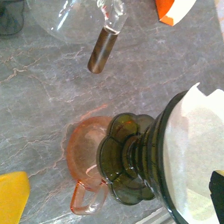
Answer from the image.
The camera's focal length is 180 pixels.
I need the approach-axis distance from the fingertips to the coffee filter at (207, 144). 35 millimetres
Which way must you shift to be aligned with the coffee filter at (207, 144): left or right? Right
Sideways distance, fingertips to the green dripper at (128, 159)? Right 9 millimetres
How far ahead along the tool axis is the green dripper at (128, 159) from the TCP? 75 millimetres
